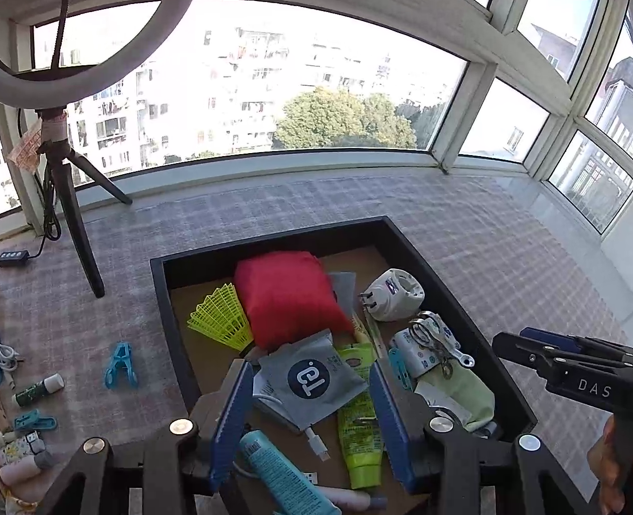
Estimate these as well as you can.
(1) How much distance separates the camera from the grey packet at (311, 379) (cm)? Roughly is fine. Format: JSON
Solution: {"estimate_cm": 26}
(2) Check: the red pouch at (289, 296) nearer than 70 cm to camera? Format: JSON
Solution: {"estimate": true}
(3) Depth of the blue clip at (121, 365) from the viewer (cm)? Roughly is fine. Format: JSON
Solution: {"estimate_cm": 24}
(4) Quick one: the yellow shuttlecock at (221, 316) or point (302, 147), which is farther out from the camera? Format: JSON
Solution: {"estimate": "point (302, 147)"}
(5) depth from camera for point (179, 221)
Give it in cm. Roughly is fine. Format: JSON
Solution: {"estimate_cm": 41}
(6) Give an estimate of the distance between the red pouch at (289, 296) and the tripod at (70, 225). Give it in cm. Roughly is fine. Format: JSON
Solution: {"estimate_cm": 26}
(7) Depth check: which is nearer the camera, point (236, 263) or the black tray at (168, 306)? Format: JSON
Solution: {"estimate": "black tray at (168, 306)"}
